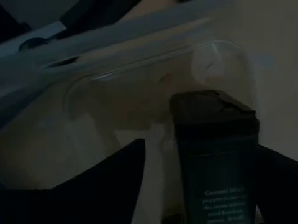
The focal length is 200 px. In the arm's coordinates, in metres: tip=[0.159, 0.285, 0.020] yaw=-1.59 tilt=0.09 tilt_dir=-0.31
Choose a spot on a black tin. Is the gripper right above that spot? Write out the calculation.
Black tin: at (218, 149)
Where the gripper would land: (196, 147)
Gap right in the picture ≈ 0.005 m
Gap up in the picture ≈ 0.012 m
Picture right, in the arm's axes = (cos(yaw), sin(yaw)) = (cos(-1.59), sin(-1.59)) = (-0.019, -1.000)
Picture up, in the arm's axes = (-sin(yaw), cos(yaw)) = (1.000, -0.019)
Move = gap right × picture right + gap up × picture up = 0.005 × (-0.019, -1.000) + 0.012 × (1.000, -0.019) = (0.012, -0.005) m
New position = tip + move = (0.159, 0.285) + (0.012, -0.005) = (0.171, 0.280) m
Length of the move = √(0.012² + (-0.005)²) = 0.013 m
Lined up (within 0.02 m)? 0.013 < 0.02, so yes
